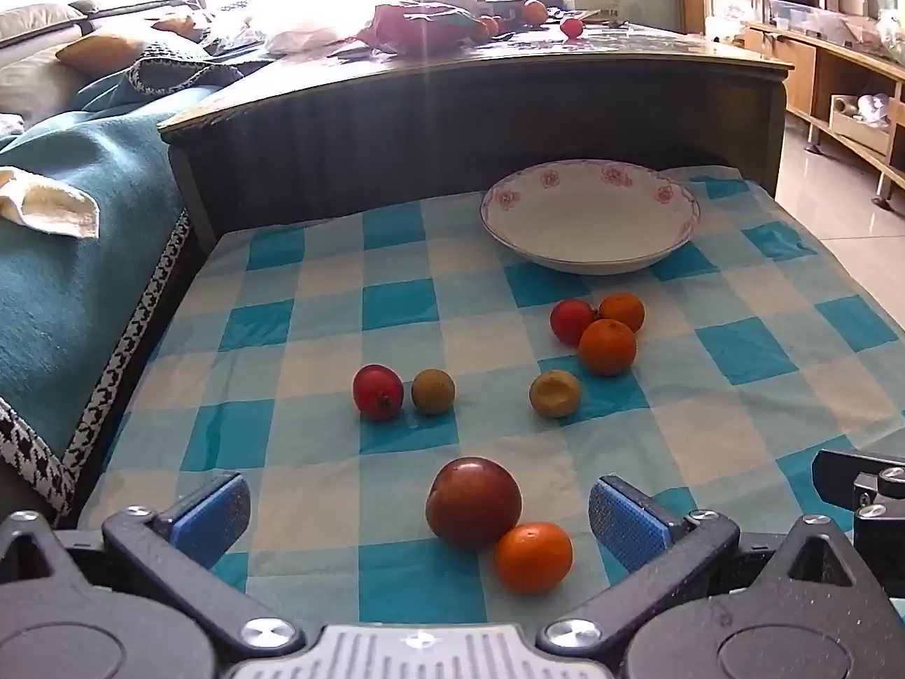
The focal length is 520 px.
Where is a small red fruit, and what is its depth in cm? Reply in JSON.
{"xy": [378, 391], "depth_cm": 28.2}
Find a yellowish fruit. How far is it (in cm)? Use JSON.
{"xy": [554, 393], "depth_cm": 26.7}
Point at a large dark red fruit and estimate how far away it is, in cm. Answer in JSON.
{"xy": [472, 501], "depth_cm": 20.9}
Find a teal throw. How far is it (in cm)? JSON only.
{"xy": [43, 262], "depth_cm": 26.9}
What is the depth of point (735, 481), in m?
0.219
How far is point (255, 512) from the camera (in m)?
0.253
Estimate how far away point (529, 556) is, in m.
0.192
